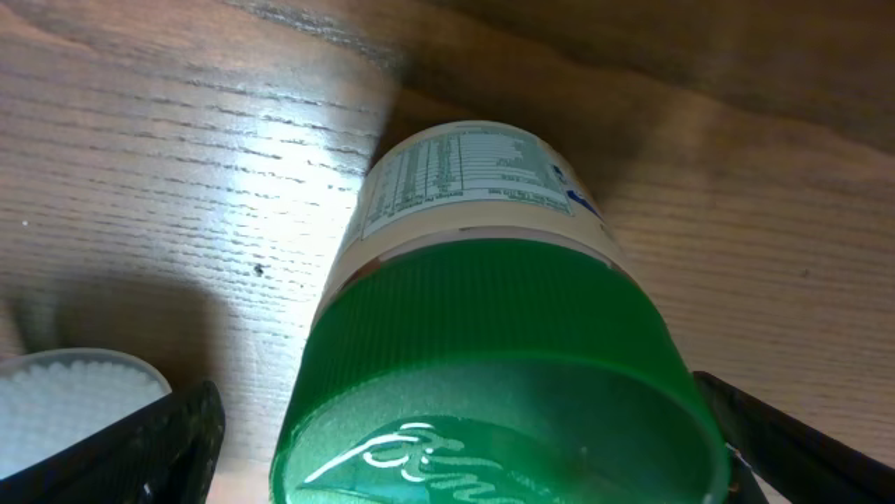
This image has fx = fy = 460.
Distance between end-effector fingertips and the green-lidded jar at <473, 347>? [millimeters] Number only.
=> 47
